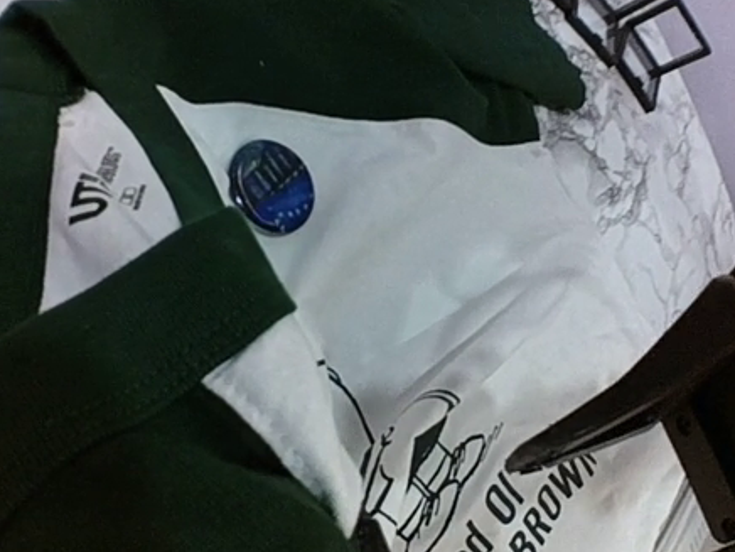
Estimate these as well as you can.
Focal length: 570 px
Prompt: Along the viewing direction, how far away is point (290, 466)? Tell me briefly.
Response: 9.1 cm from the camera.

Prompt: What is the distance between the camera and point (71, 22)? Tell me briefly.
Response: 18.6 cm or so.

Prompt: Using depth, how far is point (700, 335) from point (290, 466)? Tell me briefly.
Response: They're about 11.5 cm apart.

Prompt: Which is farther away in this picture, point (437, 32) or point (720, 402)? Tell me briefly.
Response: That would be point (437, 32).

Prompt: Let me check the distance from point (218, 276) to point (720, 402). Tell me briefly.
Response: 16.0 cm

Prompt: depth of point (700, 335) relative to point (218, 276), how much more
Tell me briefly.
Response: The gap is 3.8 cm.

